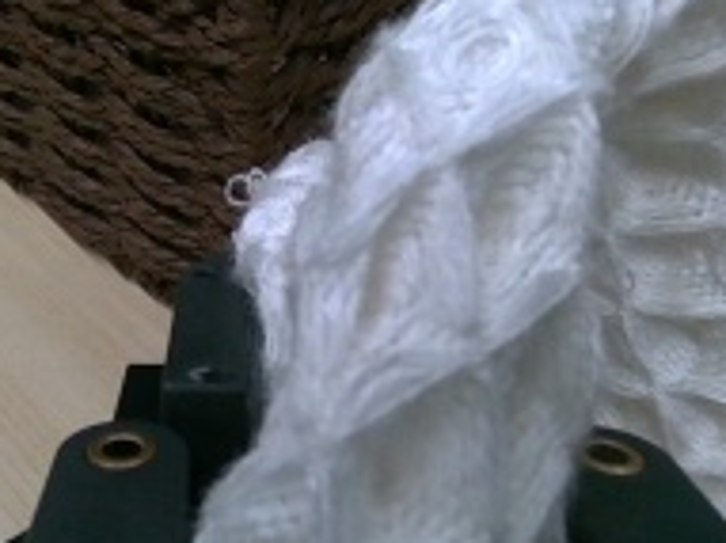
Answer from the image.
Operator: which is deeper pixel <108, 74> or pixel <515, 214>
Robot: pixel <108, 74>
Operator: What's the camera's distance to pixel <184, 525>?
Robot: 65 mm
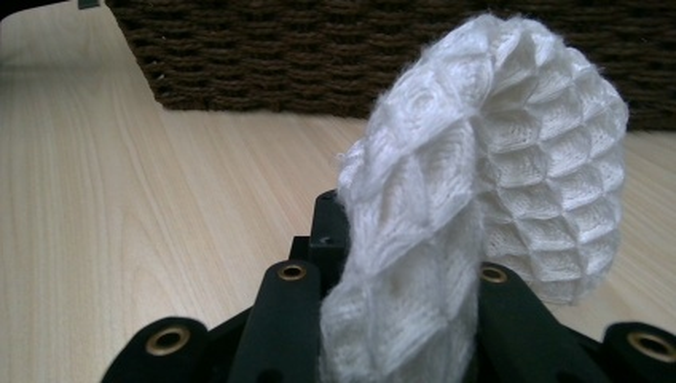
Operator: which is deeper pixel <80, 118> or pixel <157, 182>
Robot: pixel <80, 118>
Operator: What's the camera's distance to pixel <23, 252>?
Robot: 183 mm
